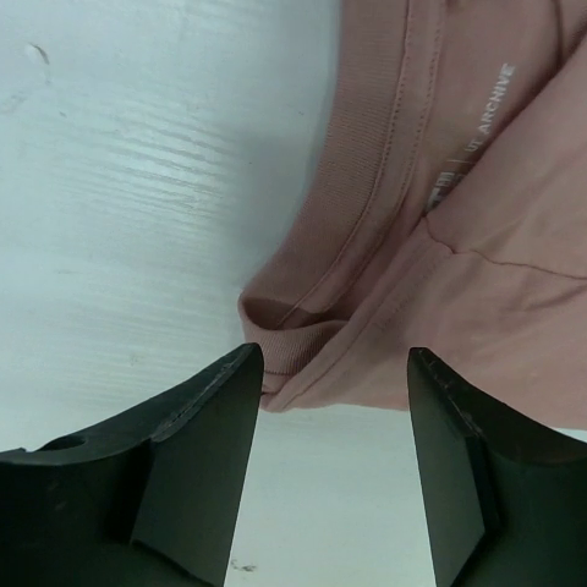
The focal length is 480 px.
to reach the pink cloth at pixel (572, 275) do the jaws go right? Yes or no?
yes
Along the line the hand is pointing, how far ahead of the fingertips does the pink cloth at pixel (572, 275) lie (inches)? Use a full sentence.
The approach depth from the fingertips to the pink cloth at pixel (572, 275) is about 1.4 inches.
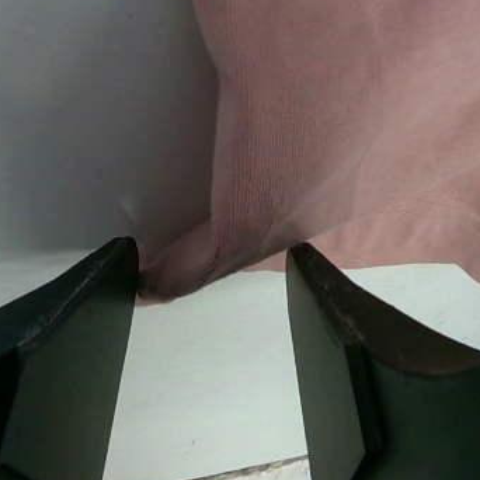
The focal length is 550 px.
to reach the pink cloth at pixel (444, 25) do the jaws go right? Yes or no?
yes
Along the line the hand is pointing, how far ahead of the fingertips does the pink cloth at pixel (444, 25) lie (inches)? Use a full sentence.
The approach depth from the fingertips to the pink cloth at pixel (444, 25) is about 1.2 inches.
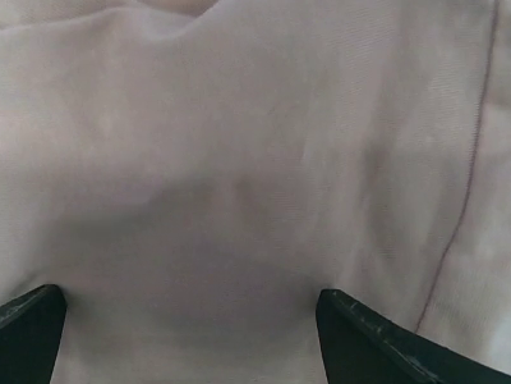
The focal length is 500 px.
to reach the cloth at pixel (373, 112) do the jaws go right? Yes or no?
yes
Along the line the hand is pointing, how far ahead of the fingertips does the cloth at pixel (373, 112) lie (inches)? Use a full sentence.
The approach depth from the fingertips to the cloth at pixel (373, 112) is about 1.5 inches.
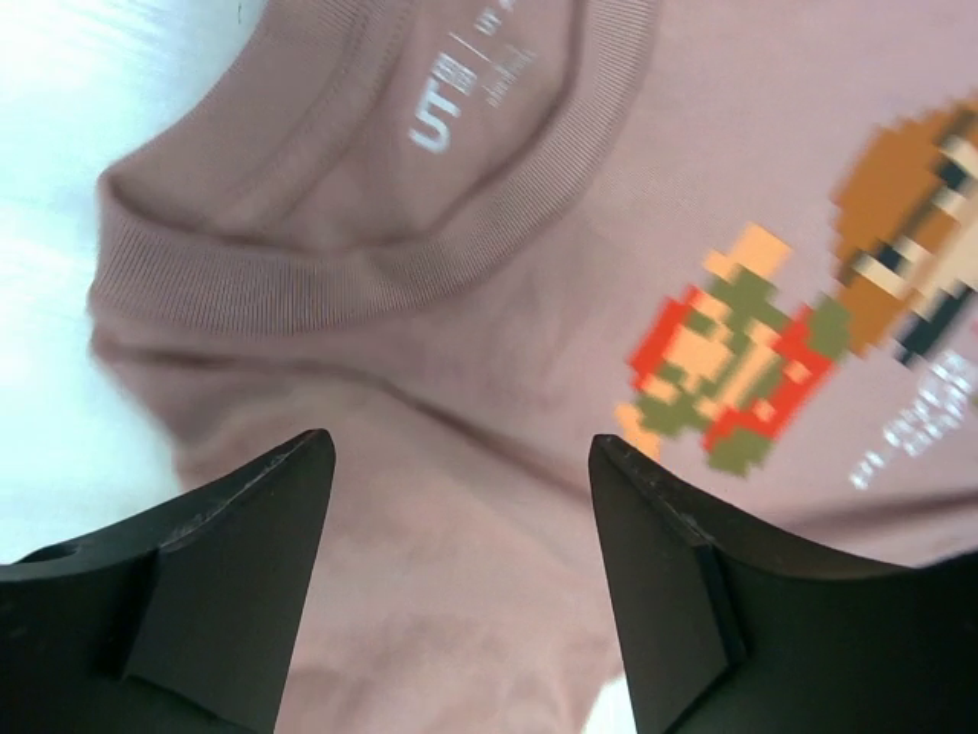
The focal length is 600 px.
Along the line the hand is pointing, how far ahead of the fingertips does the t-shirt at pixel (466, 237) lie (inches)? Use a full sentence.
The approach depth from the fingertips to the t-shirt at pixel (466, 237) is about 2.1 inches.
